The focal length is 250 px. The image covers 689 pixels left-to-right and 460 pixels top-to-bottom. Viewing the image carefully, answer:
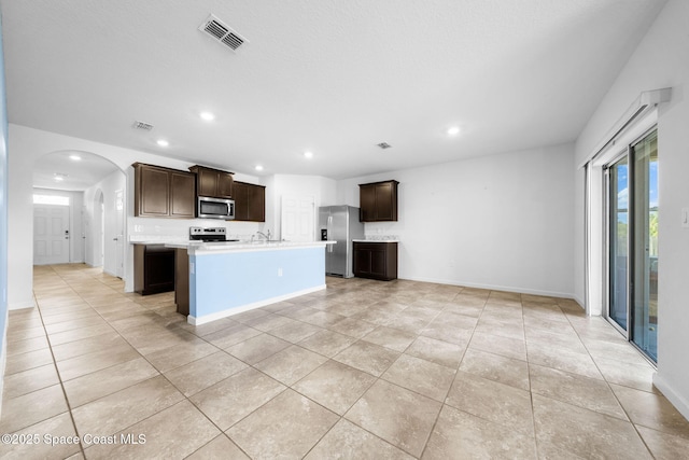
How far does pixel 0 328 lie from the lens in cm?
187

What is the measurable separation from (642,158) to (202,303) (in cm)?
488

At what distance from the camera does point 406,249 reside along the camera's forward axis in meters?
5.95

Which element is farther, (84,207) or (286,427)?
(84,207)

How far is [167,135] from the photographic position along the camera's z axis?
3857mm

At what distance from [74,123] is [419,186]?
5.95m

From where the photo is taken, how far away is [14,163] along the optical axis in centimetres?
350

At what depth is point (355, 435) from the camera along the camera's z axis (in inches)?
52.7

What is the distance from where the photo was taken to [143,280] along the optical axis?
429 cm

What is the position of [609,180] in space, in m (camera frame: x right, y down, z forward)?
(3.42, -0.64, 3.22)

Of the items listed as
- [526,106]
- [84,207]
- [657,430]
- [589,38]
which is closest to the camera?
[657,430]

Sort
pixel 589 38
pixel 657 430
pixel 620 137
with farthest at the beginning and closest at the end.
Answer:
pixel 620 137
pixel 589 38
pixel 657 430

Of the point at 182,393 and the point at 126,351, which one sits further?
the point at 126,351

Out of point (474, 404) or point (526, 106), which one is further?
point (526, 106)

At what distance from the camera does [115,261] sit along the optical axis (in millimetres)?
5977

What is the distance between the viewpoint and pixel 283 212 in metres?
6.57

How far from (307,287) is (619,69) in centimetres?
464

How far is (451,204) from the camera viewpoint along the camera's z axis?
17.5ft

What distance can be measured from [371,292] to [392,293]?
1.22ft

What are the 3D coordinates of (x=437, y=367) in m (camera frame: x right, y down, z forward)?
(0.75, 1.12, 2.02)

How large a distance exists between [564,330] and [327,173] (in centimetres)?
545

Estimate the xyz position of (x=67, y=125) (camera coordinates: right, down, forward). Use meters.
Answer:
(-3.91, -1.47, 3.52)

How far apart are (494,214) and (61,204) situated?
524 inches
